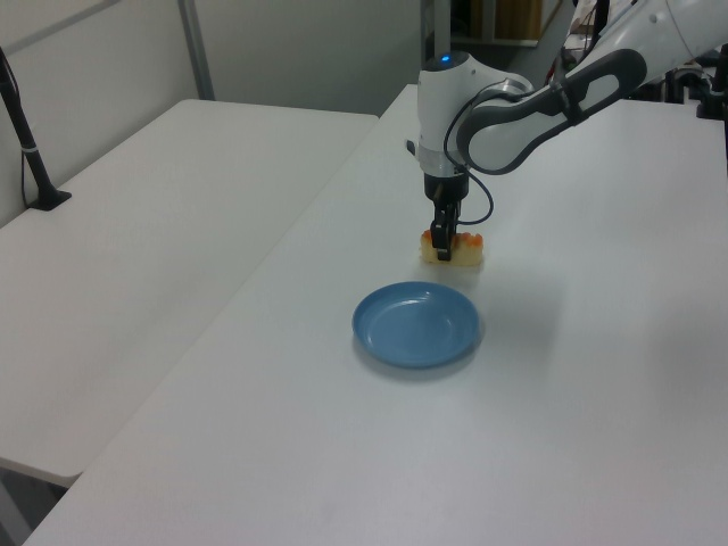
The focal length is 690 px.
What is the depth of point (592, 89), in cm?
88.4
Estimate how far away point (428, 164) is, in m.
1.096
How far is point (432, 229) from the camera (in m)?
1.138
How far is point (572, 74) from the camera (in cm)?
89.4
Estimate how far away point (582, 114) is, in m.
0.906
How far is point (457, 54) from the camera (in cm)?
101.8
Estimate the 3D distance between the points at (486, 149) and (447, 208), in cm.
20.9
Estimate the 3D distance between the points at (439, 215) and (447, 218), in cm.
1.6
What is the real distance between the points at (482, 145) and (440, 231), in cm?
22.4
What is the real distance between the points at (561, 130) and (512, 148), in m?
0.067
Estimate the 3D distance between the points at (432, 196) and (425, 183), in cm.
2.3
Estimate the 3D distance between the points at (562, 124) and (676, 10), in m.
0.185
